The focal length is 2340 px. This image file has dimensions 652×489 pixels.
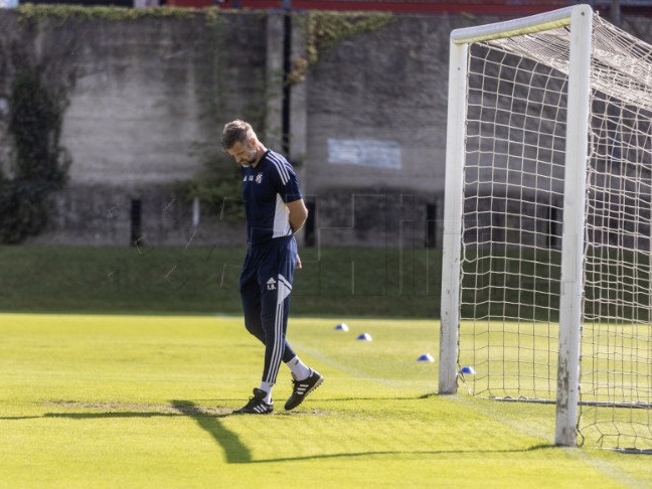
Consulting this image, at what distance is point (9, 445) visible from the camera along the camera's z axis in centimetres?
1378

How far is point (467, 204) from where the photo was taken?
61311mm

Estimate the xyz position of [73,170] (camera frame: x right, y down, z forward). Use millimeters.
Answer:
(-7525, -2208, 69949)

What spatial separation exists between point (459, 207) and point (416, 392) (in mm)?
1694

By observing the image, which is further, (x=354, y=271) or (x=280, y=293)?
(x=354, y=271)

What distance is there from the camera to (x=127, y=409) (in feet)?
56.5

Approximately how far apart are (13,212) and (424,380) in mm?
46893

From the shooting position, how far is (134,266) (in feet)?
194

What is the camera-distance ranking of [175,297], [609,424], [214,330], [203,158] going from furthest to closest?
[203,158]
[175,297]
[214,330]
[609,424]

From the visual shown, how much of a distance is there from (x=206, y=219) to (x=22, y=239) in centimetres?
554

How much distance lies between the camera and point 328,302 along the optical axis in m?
55.1

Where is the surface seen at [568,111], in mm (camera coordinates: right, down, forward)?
(1571, -862, 15119)

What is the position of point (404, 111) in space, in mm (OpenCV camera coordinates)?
(2365, -3991, 70043)

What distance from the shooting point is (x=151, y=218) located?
225 ft

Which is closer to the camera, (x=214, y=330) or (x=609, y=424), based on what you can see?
(x=609, y=424)

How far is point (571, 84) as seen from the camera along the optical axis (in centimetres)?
1498

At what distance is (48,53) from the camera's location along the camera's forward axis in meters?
69.8

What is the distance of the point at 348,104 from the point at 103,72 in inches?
290

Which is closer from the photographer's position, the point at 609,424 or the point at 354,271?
the point at 609,424

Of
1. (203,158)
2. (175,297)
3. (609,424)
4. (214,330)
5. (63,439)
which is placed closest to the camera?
(63,439)

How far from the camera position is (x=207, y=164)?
2723 inches

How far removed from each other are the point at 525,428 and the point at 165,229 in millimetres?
52657

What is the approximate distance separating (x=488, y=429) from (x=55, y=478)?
187 inches
